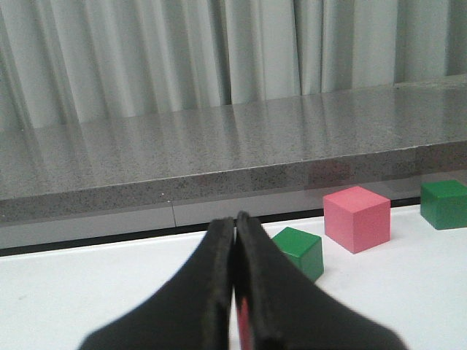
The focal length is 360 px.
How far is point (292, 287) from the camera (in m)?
0.076
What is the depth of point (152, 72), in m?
1.141
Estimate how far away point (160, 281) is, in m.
0.460
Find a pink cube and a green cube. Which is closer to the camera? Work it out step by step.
Pink cube: at (357, 213), depth ~ 44.7 cm
Green cube: at (302, 247), depth ~ 40.6 cm
Compare the depths: 40.6 < 44.7
Answer: green cube
